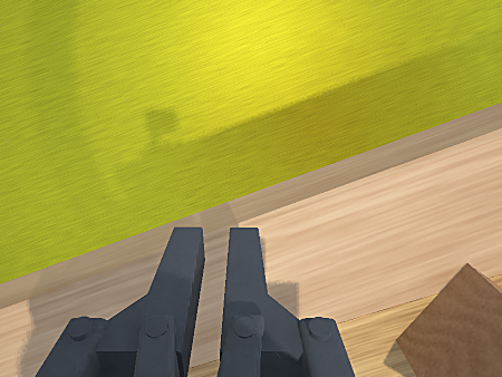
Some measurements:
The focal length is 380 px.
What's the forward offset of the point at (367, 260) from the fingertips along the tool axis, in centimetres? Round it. Roughly 3 cm
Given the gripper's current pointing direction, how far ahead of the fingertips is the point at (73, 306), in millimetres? Roughly 16 mm
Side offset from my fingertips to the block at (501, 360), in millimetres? 89 mm right
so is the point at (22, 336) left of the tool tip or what Yes
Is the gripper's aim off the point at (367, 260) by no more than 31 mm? No
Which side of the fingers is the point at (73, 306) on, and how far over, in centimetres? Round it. 6 cm left
